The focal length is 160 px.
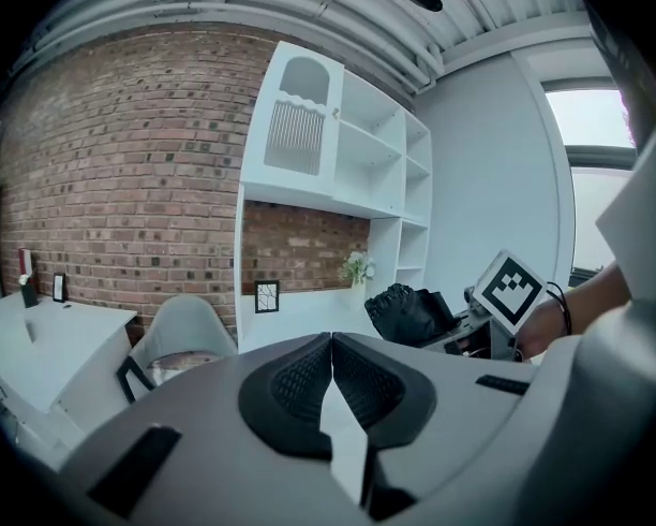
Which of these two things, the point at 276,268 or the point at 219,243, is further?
the point at 276,268

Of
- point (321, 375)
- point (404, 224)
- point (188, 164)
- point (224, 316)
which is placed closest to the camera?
point (321, 375)

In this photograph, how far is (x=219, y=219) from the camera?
0.629m

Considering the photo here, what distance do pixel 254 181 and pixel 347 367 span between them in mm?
483

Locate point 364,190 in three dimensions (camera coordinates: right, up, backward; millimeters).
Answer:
(218, 424, -884)

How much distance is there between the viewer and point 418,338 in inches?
7.37

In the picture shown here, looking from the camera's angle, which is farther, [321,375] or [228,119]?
[228,119]

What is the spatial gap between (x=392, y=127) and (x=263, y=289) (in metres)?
1.095

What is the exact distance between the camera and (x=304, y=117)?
0.427 metres

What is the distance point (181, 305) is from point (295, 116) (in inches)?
34.81

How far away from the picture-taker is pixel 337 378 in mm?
100

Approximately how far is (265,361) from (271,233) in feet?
2.460

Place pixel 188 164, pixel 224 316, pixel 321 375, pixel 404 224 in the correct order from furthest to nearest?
pixel 404 224
pixel 224 316
pixel 188 164
pixel 321 375

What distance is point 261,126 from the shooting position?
0.372 m

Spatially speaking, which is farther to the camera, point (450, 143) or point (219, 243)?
point (450, 143)

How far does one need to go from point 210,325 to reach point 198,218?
0.483m

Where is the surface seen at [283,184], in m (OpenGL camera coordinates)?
(-0.133, 0.235, -0.443)

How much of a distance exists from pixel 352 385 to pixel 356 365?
0.018 metres

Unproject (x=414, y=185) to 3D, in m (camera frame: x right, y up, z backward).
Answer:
(0.565, 0.504, -0.918)

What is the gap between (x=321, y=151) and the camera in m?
0.476

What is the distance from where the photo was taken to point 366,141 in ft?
2.002

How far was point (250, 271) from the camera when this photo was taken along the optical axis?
2.423 feet

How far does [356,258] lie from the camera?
0.741 meters
